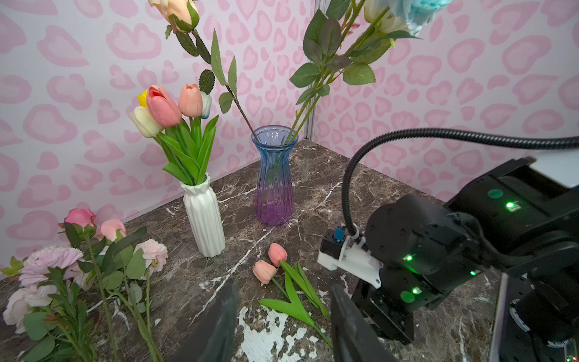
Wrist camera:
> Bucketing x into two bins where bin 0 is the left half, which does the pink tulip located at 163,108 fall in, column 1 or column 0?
column 0
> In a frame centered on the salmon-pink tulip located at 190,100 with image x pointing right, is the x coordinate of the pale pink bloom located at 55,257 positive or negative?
negative
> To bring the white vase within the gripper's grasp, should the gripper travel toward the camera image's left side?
yes
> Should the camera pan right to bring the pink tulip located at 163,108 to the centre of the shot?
no
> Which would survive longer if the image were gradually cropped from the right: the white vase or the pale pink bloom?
the pale pink bloom
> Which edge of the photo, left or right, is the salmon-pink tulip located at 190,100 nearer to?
left
